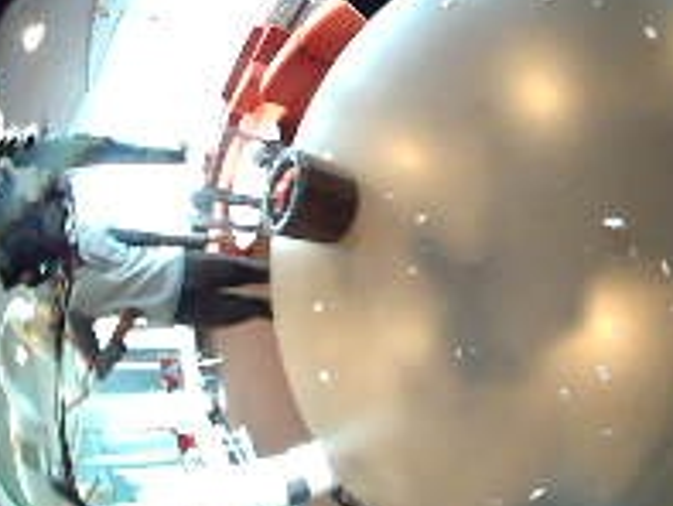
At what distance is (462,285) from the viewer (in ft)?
0.691

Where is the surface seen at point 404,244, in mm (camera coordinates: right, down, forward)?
(74, -10, 273)

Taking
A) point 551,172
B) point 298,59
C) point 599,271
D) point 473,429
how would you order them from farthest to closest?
1. point 298,59
2. point 473,429
3. point 551,172
4. point 599,271

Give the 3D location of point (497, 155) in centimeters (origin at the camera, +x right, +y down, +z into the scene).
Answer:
(14.1, -9.1, 19.3)

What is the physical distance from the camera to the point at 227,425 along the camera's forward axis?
3950 millimetres

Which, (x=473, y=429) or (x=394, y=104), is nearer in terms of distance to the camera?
(x=473, y=429)

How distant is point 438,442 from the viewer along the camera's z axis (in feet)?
0.676

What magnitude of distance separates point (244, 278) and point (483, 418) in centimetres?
114.4

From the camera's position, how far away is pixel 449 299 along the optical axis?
0.221 metres

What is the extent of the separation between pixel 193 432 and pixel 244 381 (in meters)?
1.605

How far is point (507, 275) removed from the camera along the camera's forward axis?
0.178 m

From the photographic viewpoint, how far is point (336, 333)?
35.6 cm

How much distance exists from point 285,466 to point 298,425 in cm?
194.7

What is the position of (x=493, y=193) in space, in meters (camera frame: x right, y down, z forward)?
(0.136, -0.055, 0.194)

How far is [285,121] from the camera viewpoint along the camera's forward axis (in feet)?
5.587

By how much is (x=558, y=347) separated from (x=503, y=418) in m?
0.080

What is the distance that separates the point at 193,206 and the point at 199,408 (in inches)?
206.62

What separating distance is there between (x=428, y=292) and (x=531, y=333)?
0.345 ft

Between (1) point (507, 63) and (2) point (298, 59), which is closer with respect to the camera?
(1) point (507, 63)

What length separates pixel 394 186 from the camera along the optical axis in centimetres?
29.4

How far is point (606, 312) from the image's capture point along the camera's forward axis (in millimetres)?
111

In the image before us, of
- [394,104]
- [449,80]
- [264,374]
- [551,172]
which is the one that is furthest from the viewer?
[264,374]
